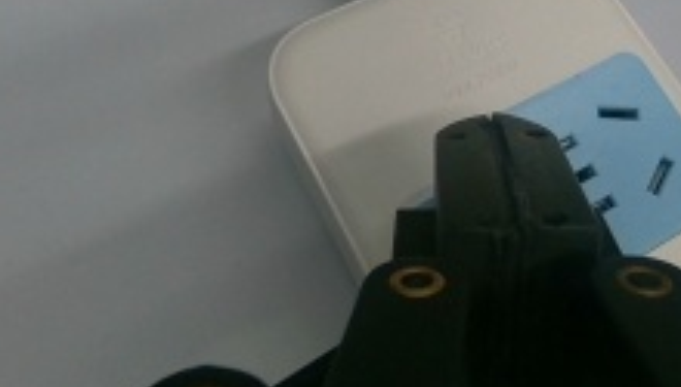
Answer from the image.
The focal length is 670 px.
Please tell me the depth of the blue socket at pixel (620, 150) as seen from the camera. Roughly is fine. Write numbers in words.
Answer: one hundred fifteen millimetres
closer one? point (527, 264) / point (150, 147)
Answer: point (527, 264)
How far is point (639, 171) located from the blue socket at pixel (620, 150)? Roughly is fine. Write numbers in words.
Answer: five millimetres
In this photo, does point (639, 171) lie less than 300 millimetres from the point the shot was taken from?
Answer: yes
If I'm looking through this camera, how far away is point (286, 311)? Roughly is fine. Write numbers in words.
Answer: one hundred thirty-nine millimetres
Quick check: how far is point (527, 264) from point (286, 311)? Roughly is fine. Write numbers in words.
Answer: seventy-three millimetres
